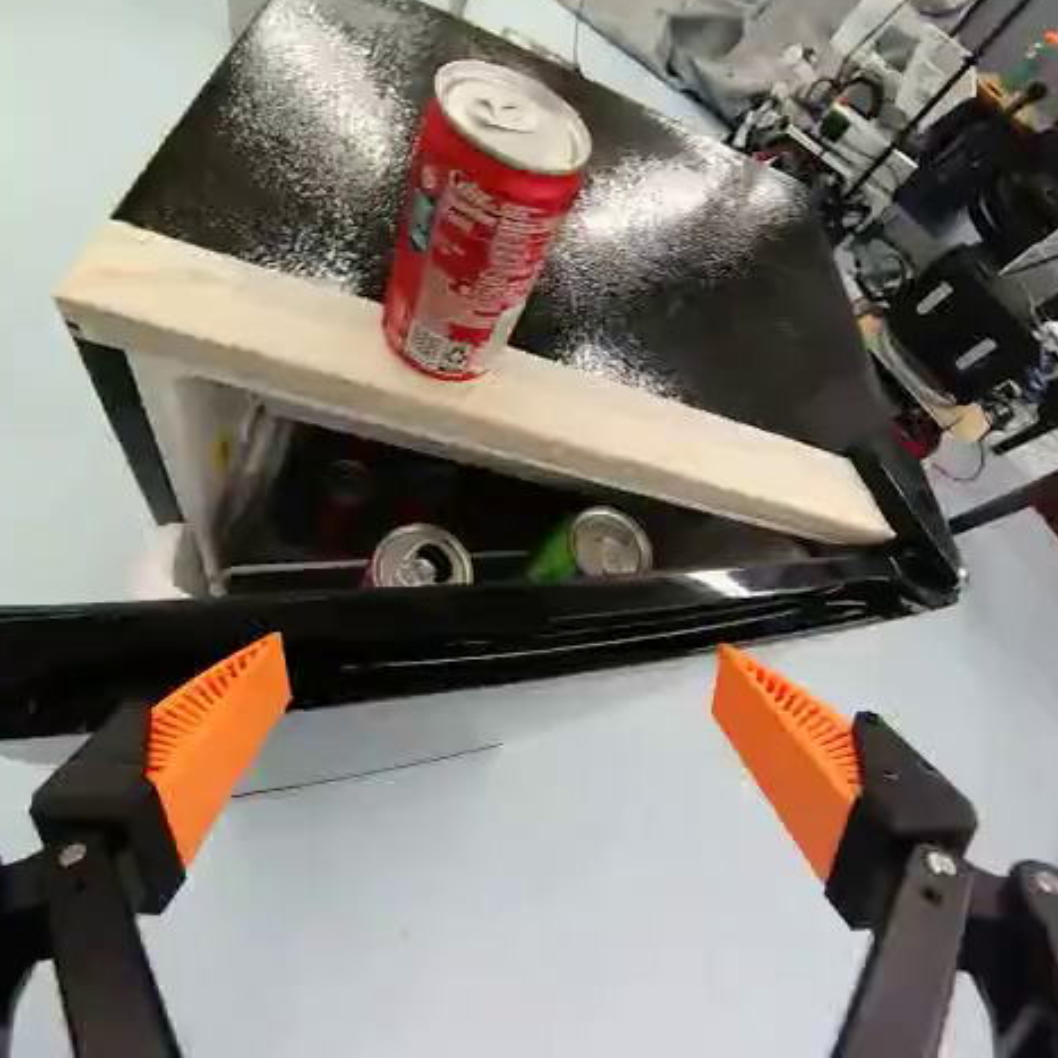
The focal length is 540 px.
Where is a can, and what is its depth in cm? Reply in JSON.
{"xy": [501, 146], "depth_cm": 16.9}
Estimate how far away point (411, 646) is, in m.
0.194
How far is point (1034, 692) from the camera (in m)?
1.574
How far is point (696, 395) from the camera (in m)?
0.319
